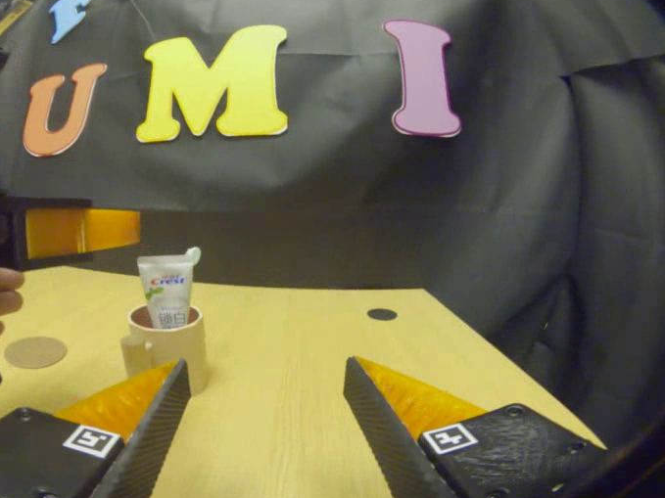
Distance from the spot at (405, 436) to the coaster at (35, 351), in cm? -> 45.3 centimetres.
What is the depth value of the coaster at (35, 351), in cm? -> 25.4 centimetres.
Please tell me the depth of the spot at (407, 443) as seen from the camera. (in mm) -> 77 millimetres.
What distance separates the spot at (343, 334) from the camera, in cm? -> 47.3 centimetres.
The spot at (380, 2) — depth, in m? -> 0.526 metres.
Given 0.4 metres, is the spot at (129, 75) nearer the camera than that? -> Nope.
